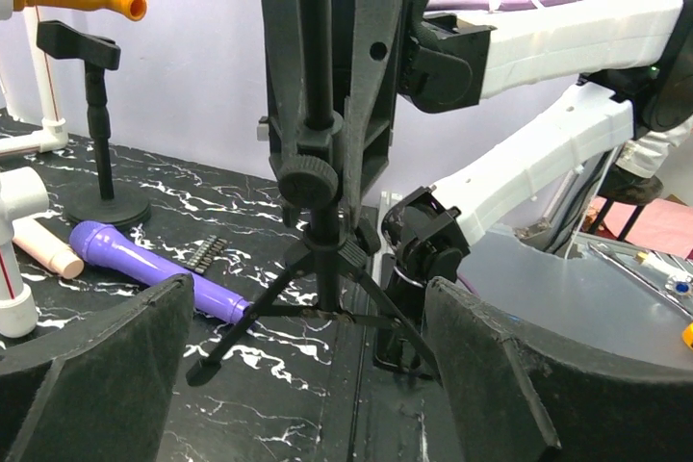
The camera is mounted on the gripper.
In a horizontally flipped, selfie-style version of this photo, is the small dark toothed strip seen at (213, 245) on the right or left? -> right
Turning the image 90 degrees counterclockwise, in which half would the beige microphone seen at (38, 241) land, top or bottom? -> bottom
From the camera's view, is it untrue that the beige microphone seen at (38, 241) is not to the right of the small dark toothed strip seen at (213, 245)? -> no
To remove the purple microphone seen at (99, 244) from the shot by discarding one half, right or left, which half goes? -> left
Does the purple microphone seen at (99, 244) fall inside the left half of the frame? -> yes
